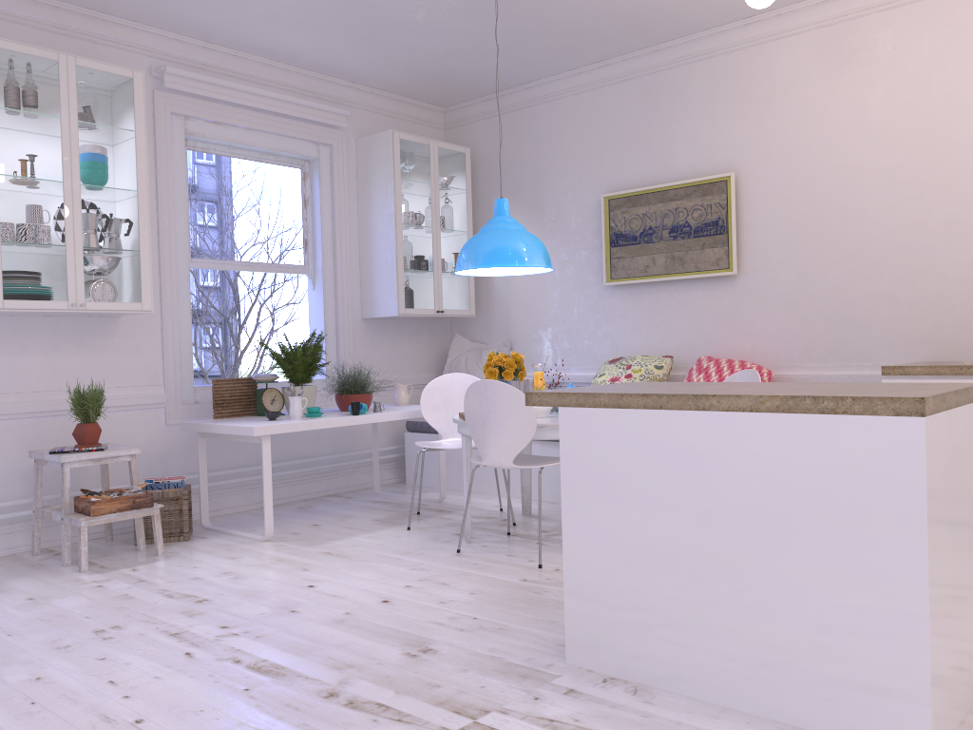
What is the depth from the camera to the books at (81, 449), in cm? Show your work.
Edge pixels: (48, 451), (107, 447)
Physical size parallel to the image plane ~ 29.5 cm
Size in the image = sqrt((107 - 48)**2 + (451 - 447)**2) = 59 px
Focal length ~ 840 px
Depth = focal length * physical size / size in the image = 840 * 29.5 / 59 = 420.0 cm
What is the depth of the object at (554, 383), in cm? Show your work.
Edge pixels: (545, 365), (554, 413)
Physical size parallel to the image plane ~ 25.8 cm
Size in the image = sqrt((554 - 545)**2 + (413 - 365)**2) = 49 px
Depth = focal length * physical size / size in the image = 840 * 25.8 / 49 = 442.3 cm
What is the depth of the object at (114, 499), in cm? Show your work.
Edge pixels: (74, 505), (153, 496)
Physical size parallel to the image plane ~ 39.2 cm
Size in the image = sqrt((153 - 74)**2 + (505 - 496)**2) = 80 px
Depth = focal length * physical size / size in the image = 840 * 39.2 / 80 = 411.6 cm
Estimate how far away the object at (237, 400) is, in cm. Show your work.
Edge pixels: (212, 398), (255, 398)
Physical size parallel to the image plane ~ 26.4 cm
Size in the image = 255 - 212 = 43 px
Depth = focal length * physical size / size in the image = 840 * 26.4 / 43 = 515.7 cm
